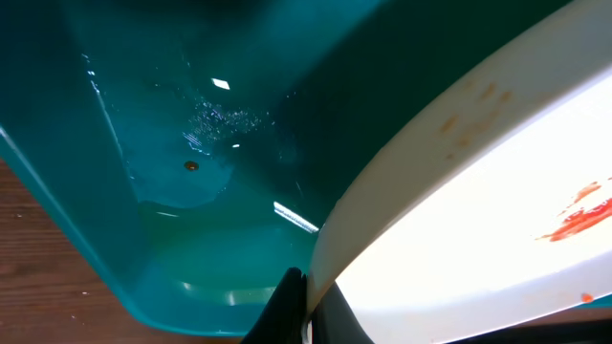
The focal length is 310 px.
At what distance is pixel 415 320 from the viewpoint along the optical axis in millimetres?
159

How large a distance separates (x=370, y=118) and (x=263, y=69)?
0.03 m

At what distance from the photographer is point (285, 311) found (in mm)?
66

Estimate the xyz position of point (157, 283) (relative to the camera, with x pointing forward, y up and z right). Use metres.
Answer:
(0.136, -0.049, -0.066)

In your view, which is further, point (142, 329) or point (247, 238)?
point (142, 329)

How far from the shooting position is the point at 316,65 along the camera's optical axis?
7.0cm

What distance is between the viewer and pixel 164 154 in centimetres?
8.5

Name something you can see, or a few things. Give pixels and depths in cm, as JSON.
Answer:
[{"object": "tray floor", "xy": [192, 143], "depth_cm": 8.3}]

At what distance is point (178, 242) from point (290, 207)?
0.159 ft

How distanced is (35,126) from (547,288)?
22.3 centimetres

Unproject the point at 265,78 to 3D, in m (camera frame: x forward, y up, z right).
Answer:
(0.072, 0.022, -0.010)

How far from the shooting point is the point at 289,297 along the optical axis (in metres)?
0.07

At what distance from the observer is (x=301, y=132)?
0.279 ft

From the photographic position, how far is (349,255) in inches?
2.57

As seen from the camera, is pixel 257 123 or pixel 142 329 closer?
pixel 257 123

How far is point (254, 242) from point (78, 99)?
0.08 meters

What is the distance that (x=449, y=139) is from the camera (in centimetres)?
5.6

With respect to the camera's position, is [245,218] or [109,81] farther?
[245,218]
